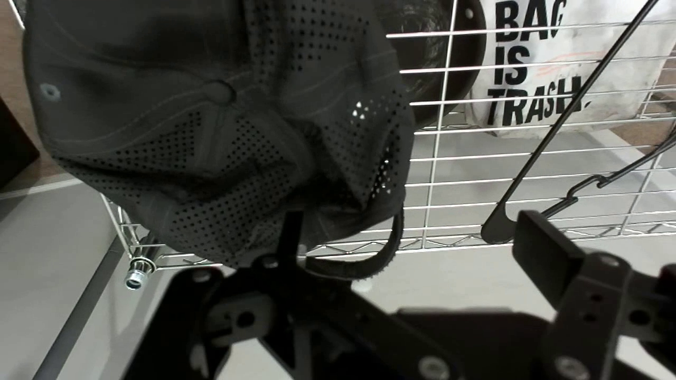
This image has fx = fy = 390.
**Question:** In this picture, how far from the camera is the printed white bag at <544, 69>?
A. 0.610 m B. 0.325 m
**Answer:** A

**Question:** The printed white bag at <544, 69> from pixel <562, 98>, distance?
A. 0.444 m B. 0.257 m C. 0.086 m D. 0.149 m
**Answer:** C

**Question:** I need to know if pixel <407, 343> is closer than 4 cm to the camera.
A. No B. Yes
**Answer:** A

